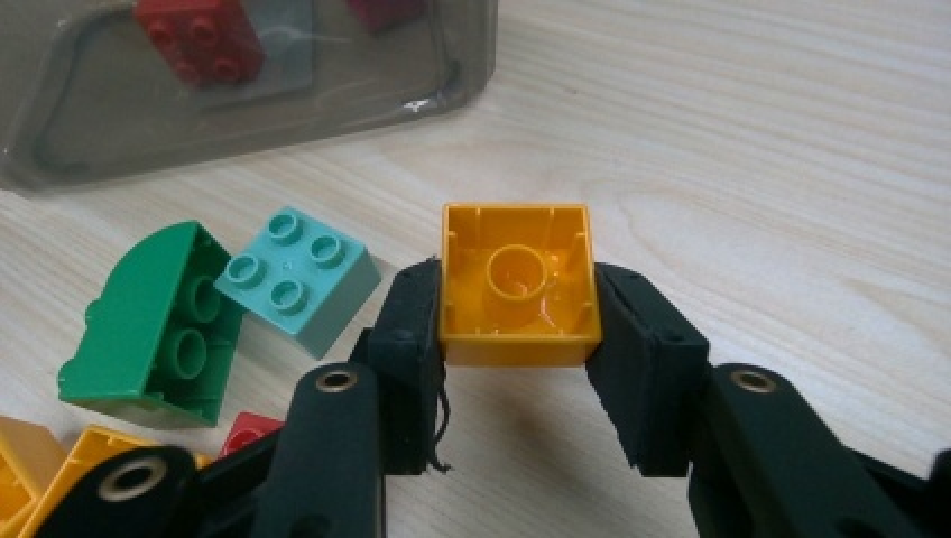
1. Which way would you flick the teal brick at pixel x=301, y=276, right or left from the camera's view, to widen its gap to the orange block at pixel x=519, y=319?
Left.
2. If a robot told to pick up whichever of the orange block at pixel x=519, y=319 or the teal brick at pixel x=301, y=276 is on the left grabbed the wrong one, which did it grab?
The orange block.
